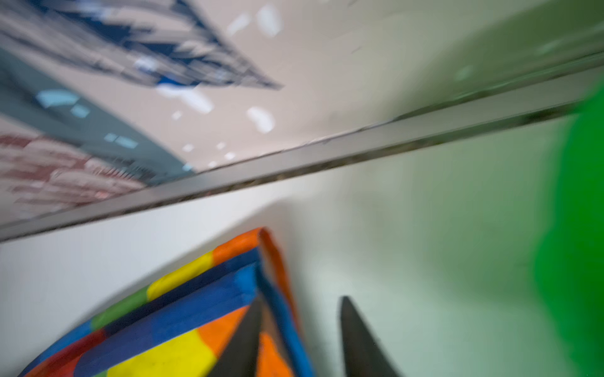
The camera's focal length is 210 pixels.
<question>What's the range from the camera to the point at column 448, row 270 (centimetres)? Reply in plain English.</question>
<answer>The photo places the point at column 448, row 270 at a depth of 12.9 centimeters.</answer>
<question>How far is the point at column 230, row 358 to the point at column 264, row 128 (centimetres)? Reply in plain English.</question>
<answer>The straight-line distance between the point at column 230, row 358 and the point at column 264, row 128 is 17.3 centimeters.</answer>
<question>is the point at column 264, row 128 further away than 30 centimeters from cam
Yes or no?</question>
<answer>no</answer>
